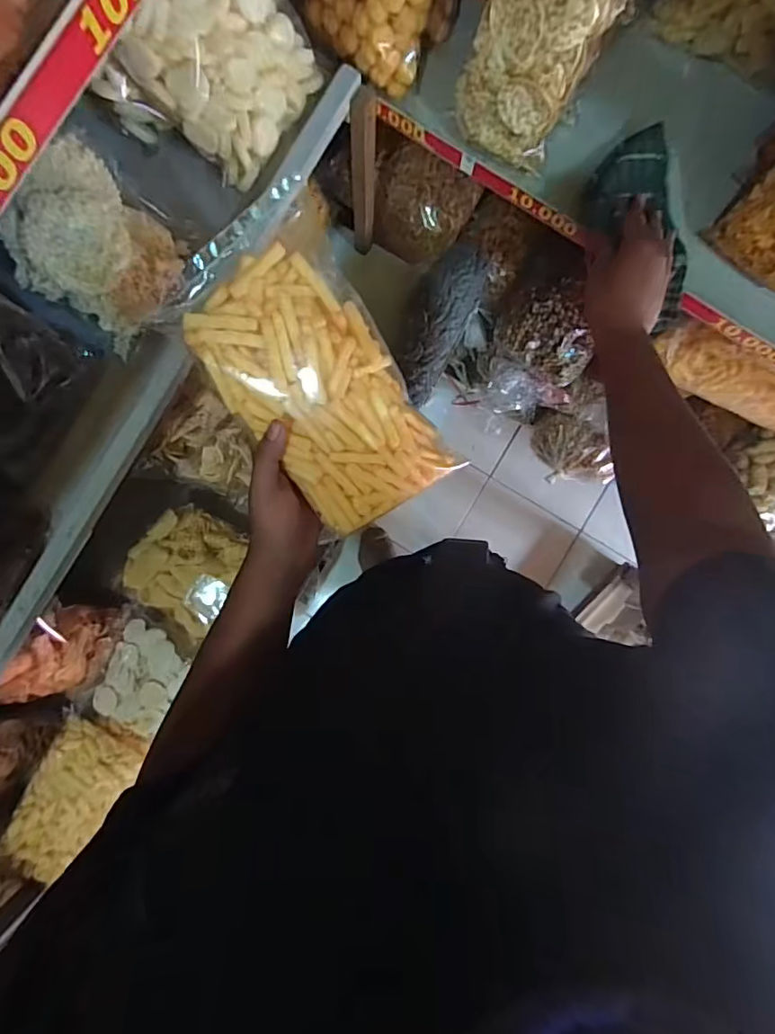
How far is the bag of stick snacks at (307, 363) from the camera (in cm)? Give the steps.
Edges: (240, 256), (391, 510)
True span ≈ 24.3 cm
Span in pixels = √((391 - 240)² + (510 - 256)²) = 295 px
Focal length ≈ 540 px
Distance = focal length · true span / span in pixels = 540 · 24.3 / 295 = 44.5 cm
